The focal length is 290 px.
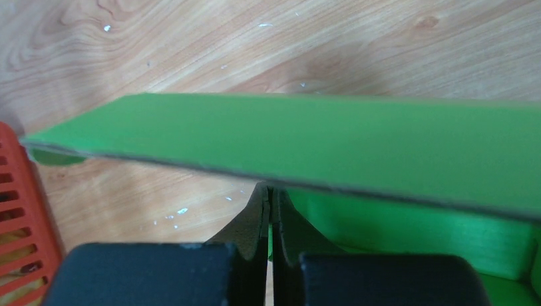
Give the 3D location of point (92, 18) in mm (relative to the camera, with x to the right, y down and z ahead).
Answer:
(-127, -96, 205)

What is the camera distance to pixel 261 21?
159mm

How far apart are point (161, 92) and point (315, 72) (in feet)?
0.337

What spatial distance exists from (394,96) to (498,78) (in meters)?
0.043

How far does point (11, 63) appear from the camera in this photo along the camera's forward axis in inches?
9.55

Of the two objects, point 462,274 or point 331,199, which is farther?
point 331,199

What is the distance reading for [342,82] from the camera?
0.148 m

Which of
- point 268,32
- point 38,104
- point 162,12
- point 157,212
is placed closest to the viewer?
point 268,32

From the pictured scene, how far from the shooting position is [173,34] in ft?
0.595

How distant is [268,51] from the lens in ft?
0.525

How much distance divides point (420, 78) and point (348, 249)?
0.306 ft

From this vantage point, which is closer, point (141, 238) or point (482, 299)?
point (482, 299)

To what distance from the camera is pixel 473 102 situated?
12.2 cm

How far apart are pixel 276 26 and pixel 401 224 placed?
0.122m

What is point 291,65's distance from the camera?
0.156m

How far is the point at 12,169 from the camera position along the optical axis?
230mm

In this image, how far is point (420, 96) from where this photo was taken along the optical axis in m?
0.135

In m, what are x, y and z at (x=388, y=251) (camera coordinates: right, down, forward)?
(0.061, 0.051, 0.146)

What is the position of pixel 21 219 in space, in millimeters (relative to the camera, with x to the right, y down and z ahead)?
(-192, 52, 221)

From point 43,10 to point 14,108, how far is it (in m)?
0.089

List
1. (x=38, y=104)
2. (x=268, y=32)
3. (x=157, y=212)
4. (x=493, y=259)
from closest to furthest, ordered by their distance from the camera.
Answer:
1. (x=493, y=259)
2. (x=268, y=32)
3. (x=157, y=212)
4. (x=38, y=104)

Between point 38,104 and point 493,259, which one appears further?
point 38,104
